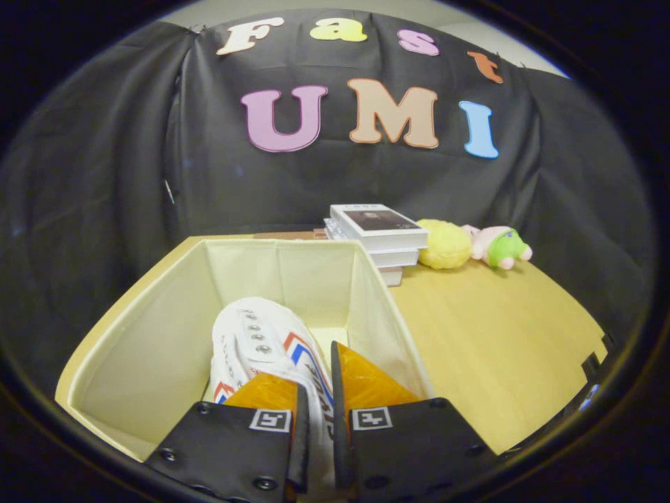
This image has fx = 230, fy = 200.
The surface at (370, 181) or the surface at (440, 237), farther from camera?
The surface at (370, 181).

distance the surface at (461, 401) and the surface at (370, 181)
I need it in millimetres.
Approx. 860mm.

Please report the distance between the lens and the surface at (428, 239). I need it in millimetres.
Approx. 535mm.

Work out how far the surface at (461, 401) is from the camera's viewpoint. I need it in millimetres.
Approx. 200mm.

